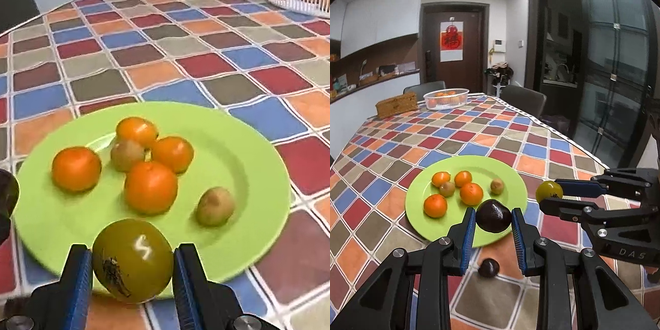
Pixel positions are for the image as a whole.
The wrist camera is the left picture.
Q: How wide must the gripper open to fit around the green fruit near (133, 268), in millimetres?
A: 26
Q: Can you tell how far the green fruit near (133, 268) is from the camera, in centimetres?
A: 11.3
